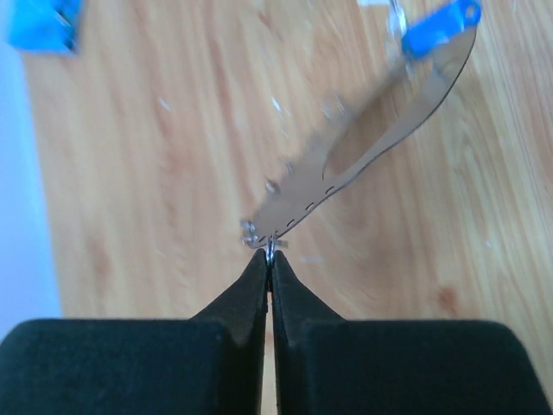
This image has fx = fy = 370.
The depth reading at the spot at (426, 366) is 1.3 inches.
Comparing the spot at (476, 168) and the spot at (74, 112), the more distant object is the spot at (74, 112).
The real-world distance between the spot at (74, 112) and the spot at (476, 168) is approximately 20.7 inches.
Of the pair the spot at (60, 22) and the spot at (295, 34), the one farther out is the spot at (60, 22).
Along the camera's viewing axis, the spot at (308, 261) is 12.0 inches out.
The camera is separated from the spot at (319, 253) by 11.7 inches.
